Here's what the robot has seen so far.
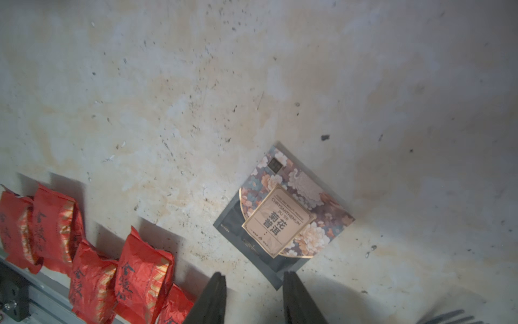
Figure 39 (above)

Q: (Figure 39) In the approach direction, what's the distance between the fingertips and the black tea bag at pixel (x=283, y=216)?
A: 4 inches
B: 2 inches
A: B
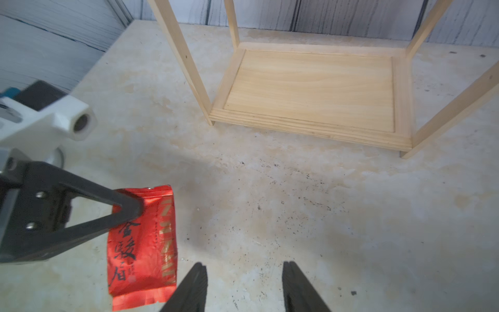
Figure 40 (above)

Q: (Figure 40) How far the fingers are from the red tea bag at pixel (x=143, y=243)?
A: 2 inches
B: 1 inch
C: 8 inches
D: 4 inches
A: D
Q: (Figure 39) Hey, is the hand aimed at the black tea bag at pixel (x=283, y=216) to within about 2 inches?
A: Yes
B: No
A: A
